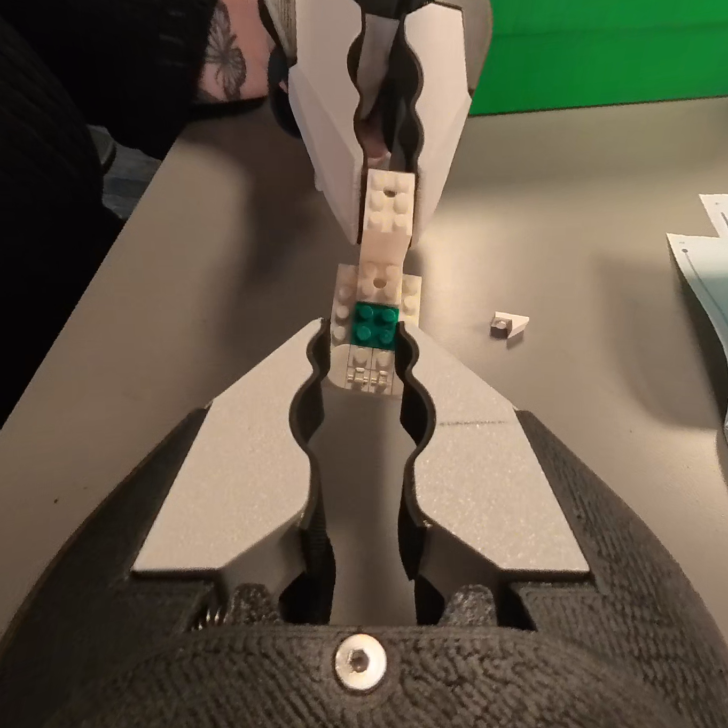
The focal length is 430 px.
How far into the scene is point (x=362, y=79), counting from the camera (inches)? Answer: The camera is 7.8 inches from point (x=362, y=79).
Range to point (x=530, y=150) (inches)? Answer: Estimated at 11.3 inches.
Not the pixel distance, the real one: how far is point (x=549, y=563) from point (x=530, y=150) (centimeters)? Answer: approx 29.3 centimeters
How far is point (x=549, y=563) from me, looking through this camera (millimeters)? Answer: Somewhere near 65 millimeters.
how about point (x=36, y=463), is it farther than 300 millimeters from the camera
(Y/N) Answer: N
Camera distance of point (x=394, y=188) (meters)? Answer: Point (x=394, y=188) sits about 0.146 meters away.
